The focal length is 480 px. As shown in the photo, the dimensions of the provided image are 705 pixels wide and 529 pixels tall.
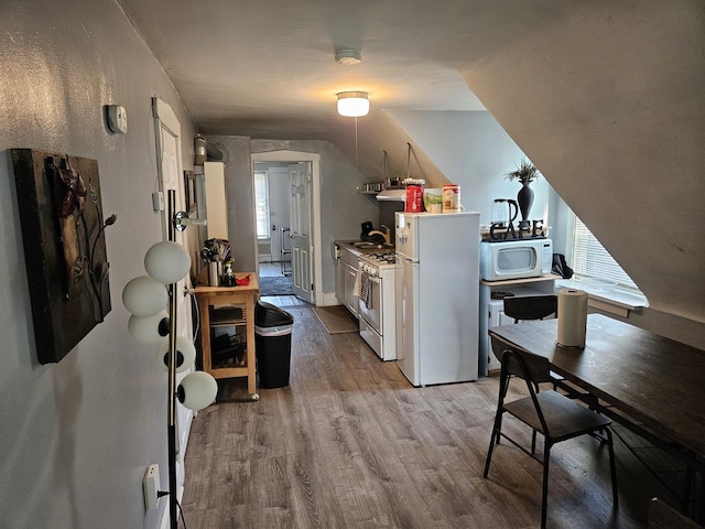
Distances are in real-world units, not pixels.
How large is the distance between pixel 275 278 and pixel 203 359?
487cm

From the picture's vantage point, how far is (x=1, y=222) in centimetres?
79

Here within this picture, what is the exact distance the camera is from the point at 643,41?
1677 millimetres

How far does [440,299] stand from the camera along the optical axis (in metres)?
3.79

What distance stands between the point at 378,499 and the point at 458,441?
77 centimetres

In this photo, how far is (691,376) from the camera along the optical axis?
2.04 meters

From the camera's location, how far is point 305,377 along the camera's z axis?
4055 mm

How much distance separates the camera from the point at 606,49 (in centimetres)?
181

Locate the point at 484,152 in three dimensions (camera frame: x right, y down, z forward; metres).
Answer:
(1.16, -0.98, 4.26)

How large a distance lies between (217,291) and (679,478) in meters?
3.00

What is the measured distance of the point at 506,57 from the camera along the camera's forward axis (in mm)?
2307

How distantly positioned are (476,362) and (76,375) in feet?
10.8

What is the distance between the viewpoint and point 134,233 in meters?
1.78

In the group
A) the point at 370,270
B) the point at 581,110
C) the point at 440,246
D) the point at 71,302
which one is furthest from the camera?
the point at 370,270

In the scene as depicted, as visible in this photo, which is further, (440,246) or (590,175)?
(440,246)

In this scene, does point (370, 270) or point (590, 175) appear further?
point (370, 270)

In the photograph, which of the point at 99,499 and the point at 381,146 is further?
the point at 381,146

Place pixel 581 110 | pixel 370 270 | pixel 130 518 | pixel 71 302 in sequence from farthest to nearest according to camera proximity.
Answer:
pixel 370 270 → pixel 581 110 → pixel 130 518 → pixel 71 302

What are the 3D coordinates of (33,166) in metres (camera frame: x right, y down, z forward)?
(-0.57, -0.17, 0.86)

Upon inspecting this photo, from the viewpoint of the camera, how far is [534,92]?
2.35 metres

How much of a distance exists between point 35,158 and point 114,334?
0.72m

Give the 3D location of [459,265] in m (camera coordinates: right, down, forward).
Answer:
(0.84, 0.00, 3.78)

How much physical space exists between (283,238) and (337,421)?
6.74m
